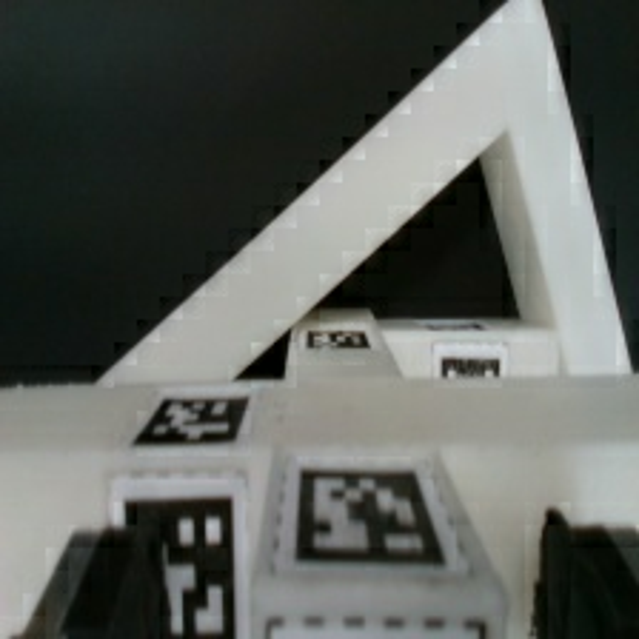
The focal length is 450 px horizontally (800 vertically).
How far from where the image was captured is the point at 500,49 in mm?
140

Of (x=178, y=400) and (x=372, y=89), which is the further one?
(x=372, y=89)

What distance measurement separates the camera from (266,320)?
0.15 meters

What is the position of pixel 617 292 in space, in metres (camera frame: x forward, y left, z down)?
(0.181, -0.118, -0.005)

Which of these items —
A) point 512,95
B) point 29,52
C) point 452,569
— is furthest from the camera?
point 29,52

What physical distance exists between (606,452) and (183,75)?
0.492 feet

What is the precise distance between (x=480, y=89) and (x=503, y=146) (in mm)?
15

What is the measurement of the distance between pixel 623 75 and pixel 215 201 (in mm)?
159

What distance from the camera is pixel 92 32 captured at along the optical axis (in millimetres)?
168

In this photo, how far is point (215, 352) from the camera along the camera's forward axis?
5.80 inches

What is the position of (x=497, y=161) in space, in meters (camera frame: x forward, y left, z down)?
(0.157, -0.060, -0.030)

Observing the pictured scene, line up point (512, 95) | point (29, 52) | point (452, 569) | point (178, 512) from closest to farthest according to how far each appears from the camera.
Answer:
point (452, 569) < point (178, 512) < point (512, 95) < point (29, 52)

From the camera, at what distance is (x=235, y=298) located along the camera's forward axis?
5.74 inches

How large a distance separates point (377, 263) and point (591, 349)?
2.93 inches

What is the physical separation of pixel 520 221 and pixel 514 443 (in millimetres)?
78

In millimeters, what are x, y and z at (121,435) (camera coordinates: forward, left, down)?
(92, 41, 14)

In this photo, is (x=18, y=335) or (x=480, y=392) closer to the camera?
(x=480, y=392)

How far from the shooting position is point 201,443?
8.9cm

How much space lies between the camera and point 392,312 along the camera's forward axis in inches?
7.06

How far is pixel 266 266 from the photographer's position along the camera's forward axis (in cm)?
14.5

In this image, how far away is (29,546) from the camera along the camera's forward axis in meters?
0.09

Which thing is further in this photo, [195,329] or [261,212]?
[261,212]
